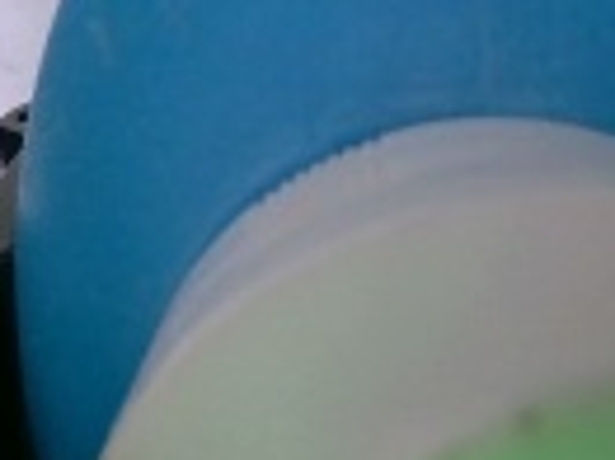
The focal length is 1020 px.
- can see the white cap: yes
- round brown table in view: no
